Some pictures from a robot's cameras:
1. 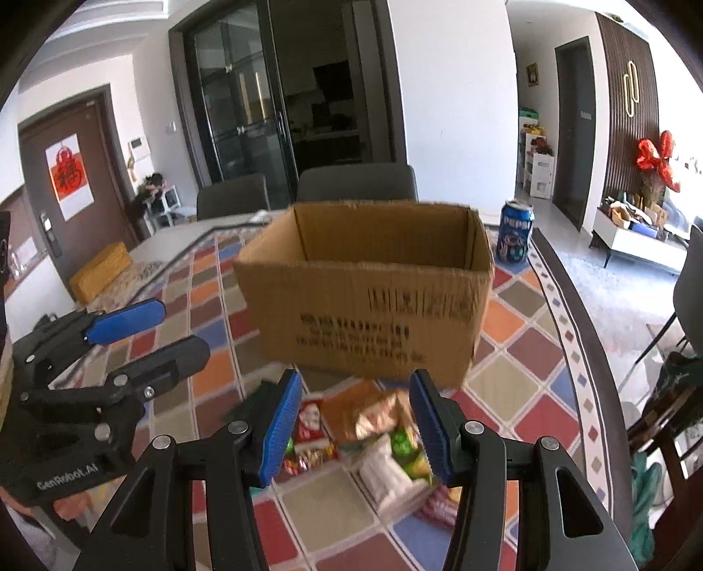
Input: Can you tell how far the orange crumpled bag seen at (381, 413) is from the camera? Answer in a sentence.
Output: In this image, the depth of the orange crumpled bag seen at (381, 413) is roughly 22.5 centimeters.
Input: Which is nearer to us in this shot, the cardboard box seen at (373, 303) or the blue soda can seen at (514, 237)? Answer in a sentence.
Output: In this photo, of the cardboard box seen at (373, 303) and the blue soda can seen at (514, 237), the one closer to the camera is the cardboard box.
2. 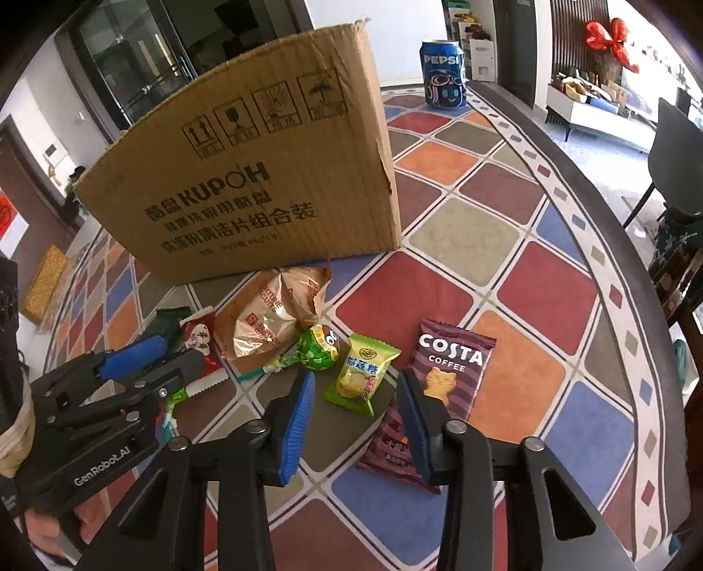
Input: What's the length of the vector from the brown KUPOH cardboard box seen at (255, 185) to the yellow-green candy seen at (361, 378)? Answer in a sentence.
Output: The distance of the brown KUPOH cardboard box seen at (255, 185) from the yellow-green candy seen at (361, 378) is about 11.9 centimeters.
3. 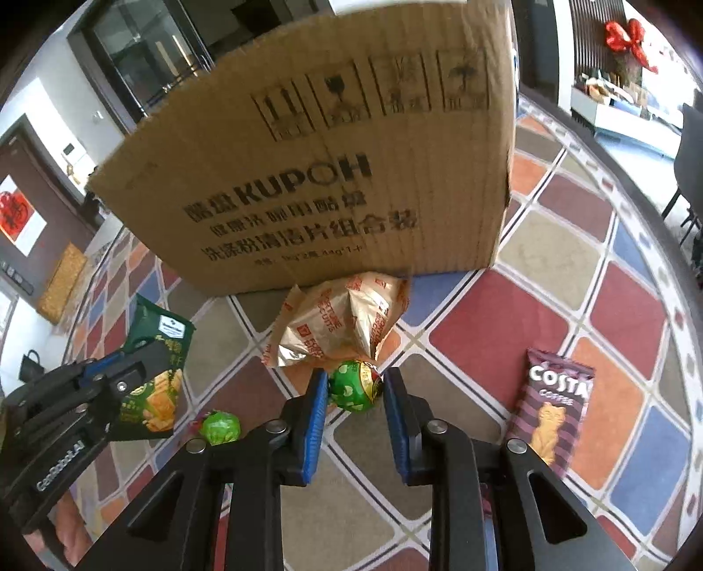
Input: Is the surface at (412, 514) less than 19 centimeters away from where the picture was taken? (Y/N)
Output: Y
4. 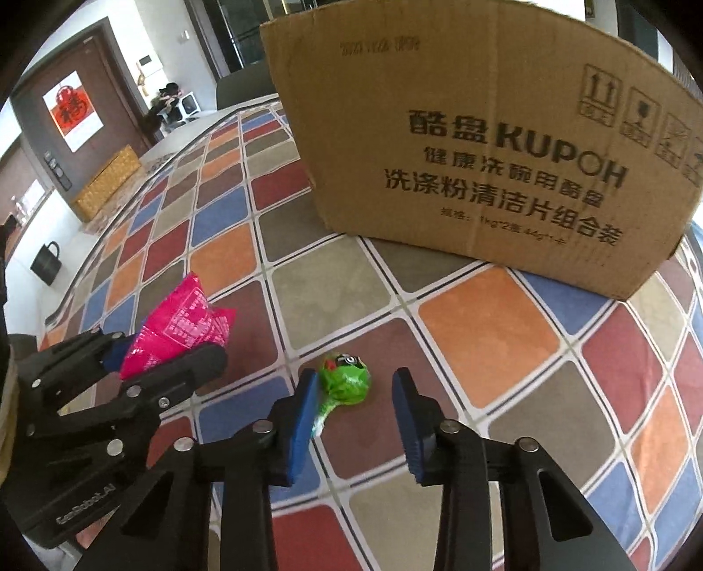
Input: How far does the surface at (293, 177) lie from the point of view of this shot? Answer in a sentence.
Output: The distance from the camera to the surface at (293, 177) is 25.4 centimeters.
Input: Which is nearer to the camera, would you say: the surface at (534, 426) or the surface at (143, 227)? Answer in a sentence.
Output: When the surface at (534, 426) and the surface at (143, 227) are compared by distance to the camera, the closer is the surface at (534, 426).
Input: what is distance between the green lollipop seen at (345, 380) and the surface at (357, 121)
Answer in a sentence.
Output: The direct distance between the green lollipop seen at (345, 380) and the surface at (357, 121) works out to 11.7 centimeters.
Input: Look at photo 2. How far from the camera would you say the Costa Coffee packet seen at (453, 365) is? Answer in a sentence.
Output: The Costa Coffee packet seen at (453, 365) appears at a camera distance of 13.5 centimeters.
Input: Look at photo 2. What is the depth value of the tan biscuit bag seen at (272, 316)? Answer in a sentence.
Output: From the lens, the tan biscuit bag seen at (272, 316) is about 14.7 centimeters away.
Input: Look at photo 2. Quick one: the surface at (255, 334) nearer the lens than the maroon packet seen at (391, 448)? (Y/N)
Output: N
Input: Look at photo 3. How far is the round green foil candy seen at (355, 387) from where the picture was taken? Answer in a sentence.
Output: The distance between the lens and the round green foil candy seen at (355, 387) is 10.6 centimeters.
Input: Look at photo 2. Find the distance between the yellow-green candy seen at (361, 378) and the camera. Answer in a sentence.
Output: The yellow-green candy seen at (361, 378) is at a depth of 13.6 centimeters.
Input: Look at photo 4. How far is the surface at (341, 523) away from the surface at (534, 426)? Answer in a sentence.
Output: Measured in 3D, the distance from the surface at (341, 523) to the surface at (534, 426) is 10.6 centimeters.
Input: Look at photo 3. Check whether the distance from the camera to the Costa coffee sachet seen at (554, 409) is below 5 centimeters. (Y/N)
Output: N
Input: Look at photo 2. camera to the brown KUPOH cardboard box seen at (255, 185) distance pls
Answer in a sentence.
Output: The brown KUPOH cardboard box seen at (255, 185) has a depth from the camera of 13.2 centimeters.
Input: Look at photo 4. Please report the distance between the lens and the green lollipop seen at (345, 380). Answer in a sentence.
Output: Looking through the camera, the green lollipop seen at (345, 380) is about 11.1 centimeters away.
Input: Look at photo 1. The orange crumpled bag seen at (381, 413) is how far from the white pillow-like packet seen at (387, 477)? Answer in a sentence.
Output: In the real scene, the white pillow-like packet seen at (387, 477) and the orange crumpled bag seen at (381, 413) are separated by 5.8 centimeters, point to point.
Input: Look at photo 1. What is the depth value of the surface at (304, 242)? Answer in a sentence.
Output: In camera coordinates, the surface at (304, 242) has a depth of 36.8 centimeters.
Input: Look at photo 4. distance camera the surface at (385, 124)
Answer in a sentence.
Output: The picture puts the surface at (385, 124) at a depth of 10.2 centimeters.
